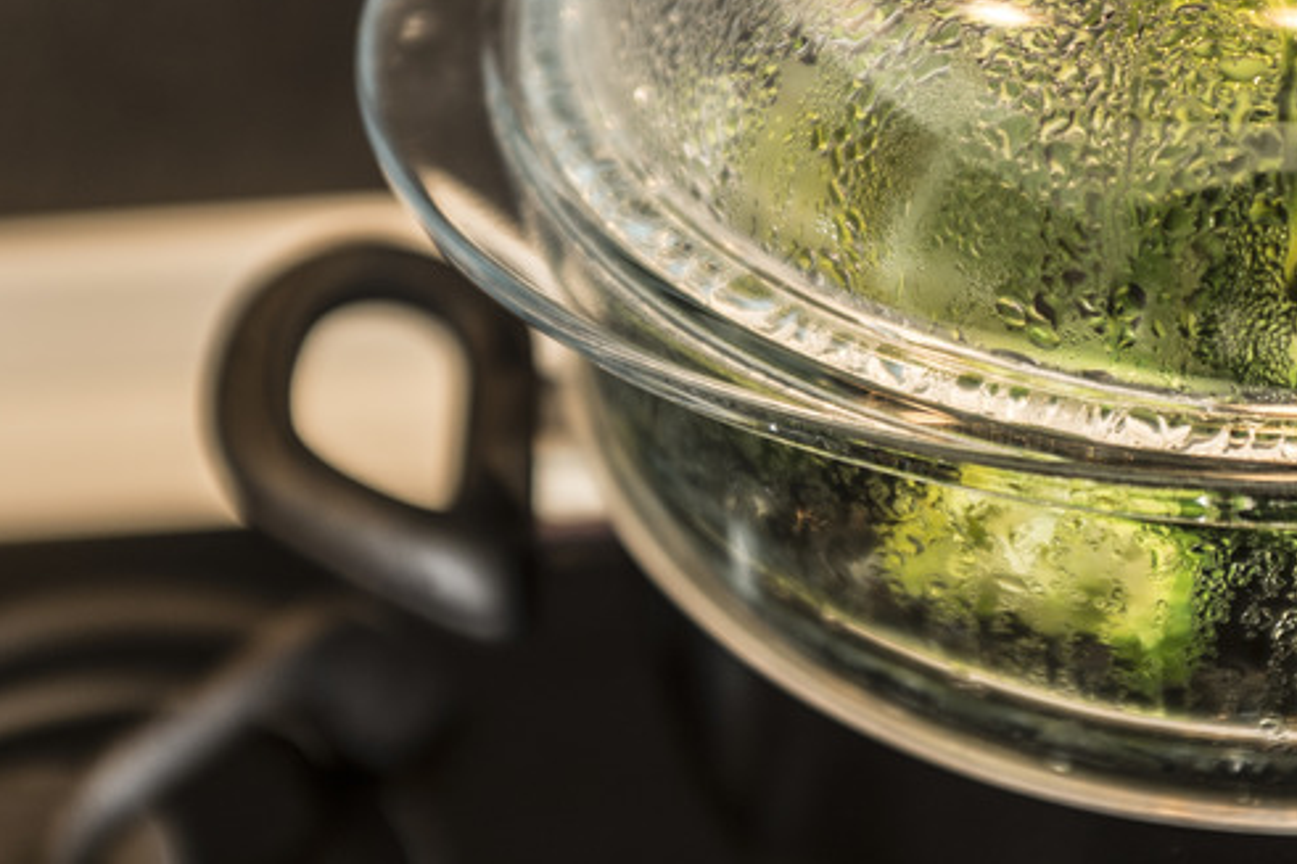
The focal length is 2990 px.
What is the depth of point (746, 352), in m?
0.394
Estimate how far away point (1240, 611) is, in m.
0.389
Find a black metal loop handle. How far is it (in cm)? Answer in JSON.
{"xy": [352, 513], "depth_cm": 46.1}
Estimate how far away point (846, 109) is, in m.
0.397
